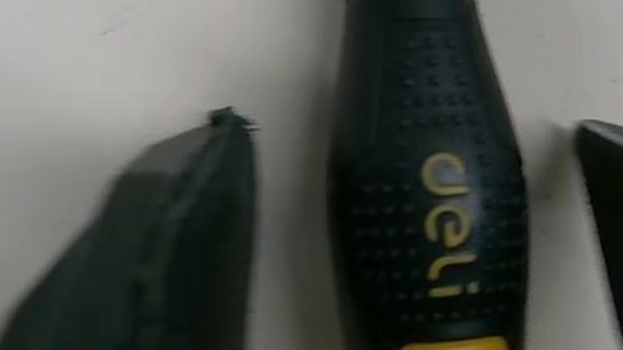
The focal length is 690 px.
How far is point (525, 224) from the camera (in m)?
0.091
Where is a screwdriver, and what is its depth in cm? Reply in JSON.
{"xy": [426, 187], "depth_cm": 8.5}
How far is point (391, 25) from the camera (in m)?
0.090
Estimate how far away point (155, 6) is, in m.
0.106
